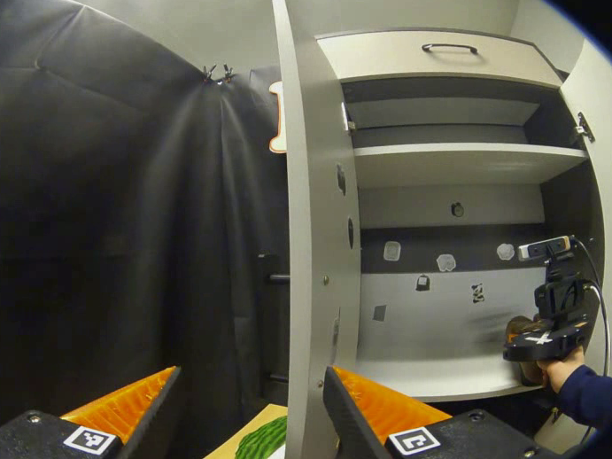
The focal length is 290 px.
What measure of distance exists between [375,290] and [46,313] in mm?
721

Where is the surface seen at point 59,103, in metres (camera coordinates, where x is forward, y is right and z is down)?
(0.423, -0.565, -0.370)

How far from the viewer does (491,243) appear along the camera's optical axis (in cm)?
55.7

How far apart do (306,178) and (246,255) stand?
0.68 meters

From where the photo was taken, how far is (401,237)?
610 mm

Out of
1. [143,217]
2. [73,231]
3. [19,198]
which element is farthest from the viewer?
[143,217]

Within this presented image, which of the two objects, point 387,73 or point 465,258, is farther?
point 465,258

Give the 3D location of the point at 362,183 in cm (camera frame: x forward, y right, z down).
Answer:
(59.6, 12.4, -11.1)

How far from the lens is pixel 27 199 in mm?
363

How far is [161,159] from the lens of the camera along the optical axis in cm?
74.0

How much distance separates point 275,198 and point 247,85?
49.9 centimetres

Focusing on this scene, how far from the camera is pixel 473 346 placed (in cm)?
54.7

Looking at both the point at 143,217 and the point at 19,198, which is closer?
the point at 19,198

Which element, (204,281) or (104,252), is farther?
(204,281)

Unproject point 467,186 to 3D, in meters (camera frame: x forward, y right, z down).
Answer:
(0.573, 0.375, -0.114)

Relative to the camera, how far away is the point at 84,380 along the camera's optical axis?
398 millimetres

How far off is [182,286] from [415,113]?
0.78 meters

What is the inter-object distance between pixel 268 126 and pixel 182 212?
1.339 feet

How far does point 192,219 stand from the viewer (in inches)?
31.87

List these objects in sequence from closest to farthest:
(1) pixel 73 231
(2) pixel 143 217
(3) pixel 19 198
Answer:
(3) pixel 19 198, (1) pixel 73 231, (2) pixel 143 217

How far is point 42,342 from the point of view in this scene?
1.119 feet

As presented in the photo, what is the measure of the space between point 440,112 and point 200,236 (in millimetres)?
740

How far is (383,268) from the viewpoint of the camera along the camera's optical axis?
617mm
